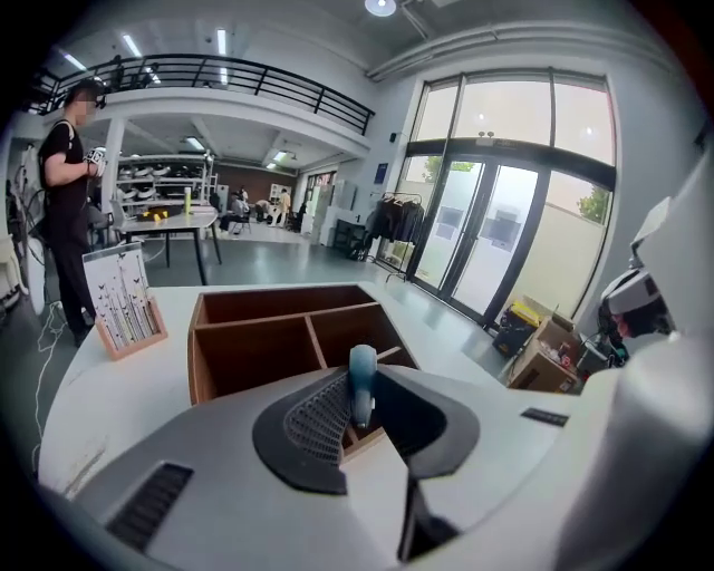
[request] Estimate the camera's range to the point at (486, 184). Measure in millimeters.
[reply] 1922 millimeters
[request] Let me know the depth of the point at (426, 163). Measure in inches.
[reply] 106.5 inches
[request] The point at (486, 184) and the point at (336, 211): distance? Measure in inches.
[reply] 118.7 inches
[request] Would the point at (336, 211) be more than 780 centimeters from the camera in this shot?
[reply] no
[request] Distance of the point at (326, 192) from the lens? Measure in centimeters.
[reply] 406.2 centimeters
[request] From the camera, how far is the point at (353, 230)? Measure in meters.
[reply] 3.562 meters
